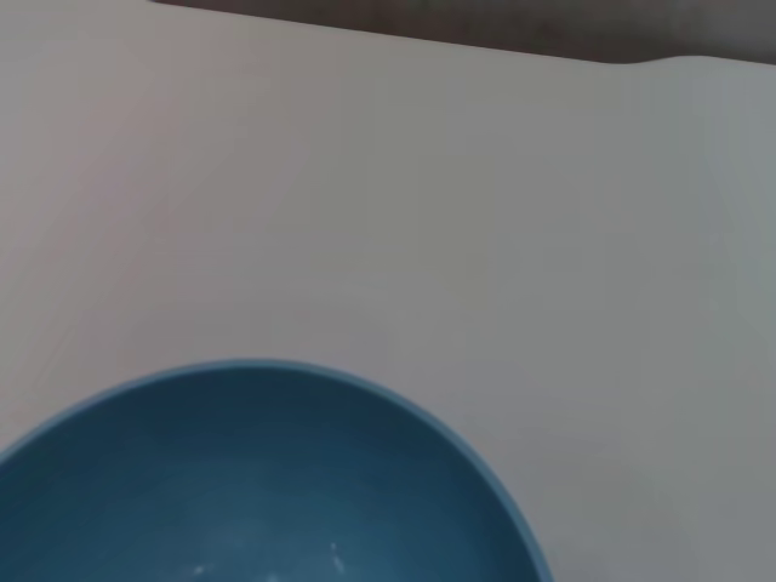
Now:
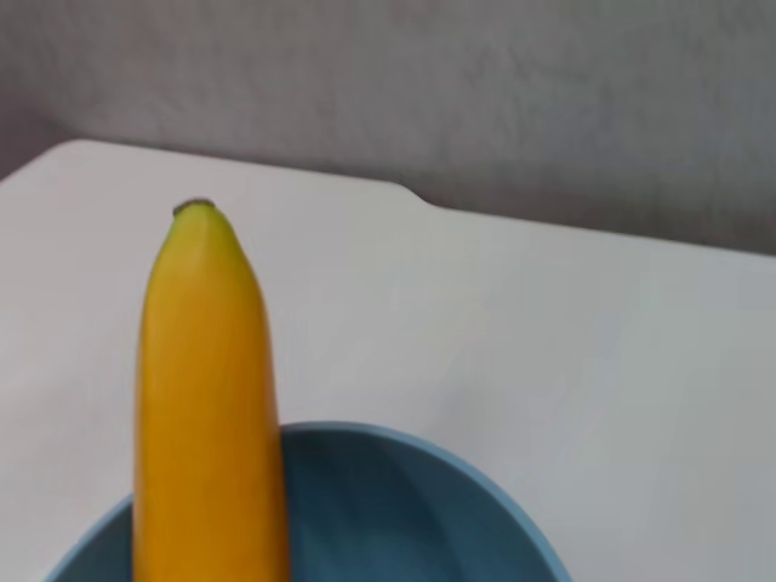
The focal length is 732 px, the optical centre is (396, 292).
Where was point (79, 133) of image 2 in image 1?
out of view
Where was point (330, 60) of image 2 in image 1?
out of view
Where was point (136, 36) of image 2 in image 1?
out of view
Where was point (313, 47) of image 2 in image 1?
out of view
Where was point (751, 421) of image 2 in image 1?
[435, 178]
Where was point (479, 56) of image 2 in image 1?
out of view
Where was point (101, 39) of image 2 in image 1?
out of view
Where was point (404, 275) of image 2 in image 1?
[96, 57]
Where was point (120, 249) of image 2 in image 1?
out of view
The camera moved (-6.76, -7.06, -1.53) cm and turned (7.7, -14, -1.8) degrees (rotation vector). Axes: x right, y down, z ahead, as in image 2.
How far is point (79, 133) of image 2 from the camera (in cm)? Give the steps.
Same point in image 1: out of view, so can't triangulate
Depth by eye ≈ 74.4 cm
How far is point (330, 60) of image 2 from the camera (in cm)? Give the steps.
Same point in image 1: out of view, so can't triangulate
Depth by eye ≈ 55.0 cm
